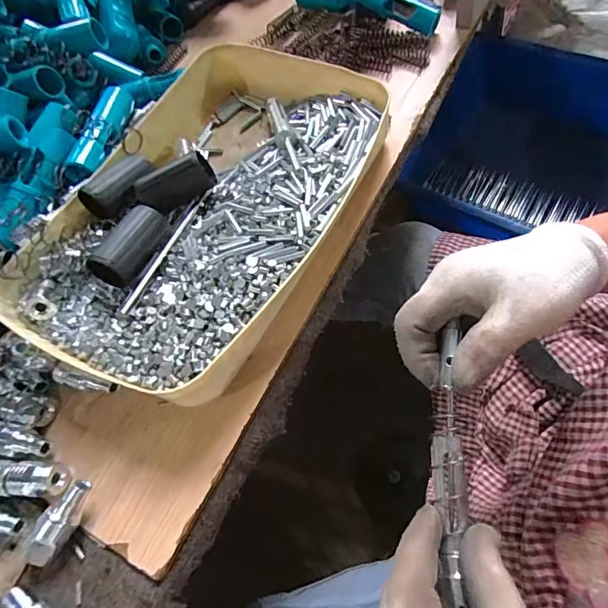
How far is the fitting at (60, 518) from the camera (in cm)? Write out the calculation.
Edges: (89, 482), (27, 564)
Physical size: about 6.8 cm
Size in the image = sqrt((89 - 27)^2 + (564 - 482)^2) = 103 px
Focal length: about 430 px
Depth = focal length * physical size / size in the image = 430 * 6.8 / 103 = 28.4 cm
